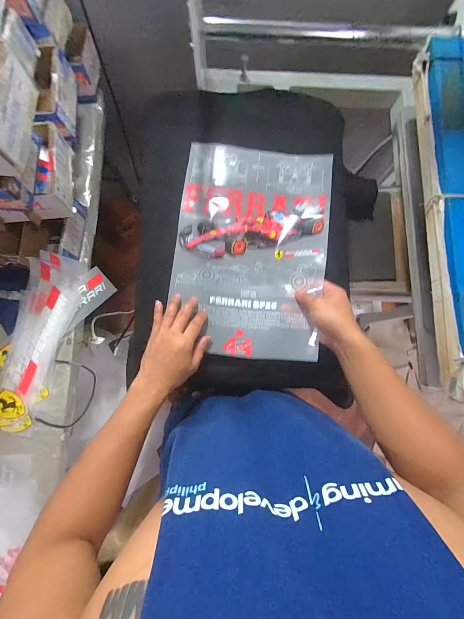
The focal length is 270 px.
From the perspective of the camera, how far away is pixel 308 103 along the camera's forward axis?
614 mm

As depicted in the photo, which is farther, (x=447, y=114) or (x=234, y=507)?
(x=447, y=114)

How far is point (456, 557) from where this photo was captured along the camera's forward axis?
17.4 centimetres

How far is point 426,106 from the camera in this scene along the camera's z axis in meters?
0.483

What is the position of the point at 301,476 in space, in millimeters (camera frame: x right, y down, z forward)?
(66, 159, 262)

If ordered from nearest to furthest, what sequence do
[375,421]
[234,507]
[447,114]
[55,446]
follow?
[234,507], [375,421], [447,114], [55,446]

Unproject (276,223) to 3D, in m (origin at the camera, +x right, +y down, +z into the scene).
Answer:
(0.089, -0.173, 0.550)

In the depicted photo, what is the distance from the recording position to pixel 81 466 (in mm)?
356

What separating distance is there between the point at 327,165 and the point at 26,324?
743 mm

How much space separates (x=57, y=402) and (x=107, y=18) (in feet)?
3.093

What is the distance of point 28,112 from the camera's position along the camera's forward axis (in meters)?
0.426

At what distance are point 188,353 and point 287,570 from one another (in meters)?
0.310

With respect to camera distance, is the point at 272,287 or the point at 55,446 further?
the point at 55,446

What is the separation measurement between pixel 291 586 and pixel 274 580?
11 millimetres

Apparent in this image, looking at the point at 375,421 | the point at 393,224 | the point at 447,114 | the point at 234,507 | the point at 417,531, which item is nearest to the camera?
the point at 417,531

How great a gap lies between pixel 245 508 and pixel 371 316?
140.8cm

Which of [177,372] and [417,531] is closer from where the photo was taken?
[417,531]

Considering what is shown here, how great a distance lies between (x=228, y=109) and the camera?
621mm

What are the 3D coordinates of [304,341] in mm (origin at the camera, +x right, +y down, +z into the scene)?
(127, 57, 481)

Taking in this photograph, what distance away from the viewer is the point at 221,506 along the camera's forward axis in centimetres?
22.5

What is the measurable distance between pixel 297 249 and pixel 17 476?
774mm

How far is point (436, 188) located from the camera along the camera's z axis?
456mm

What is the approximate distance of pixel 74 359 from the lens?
2.152 feet
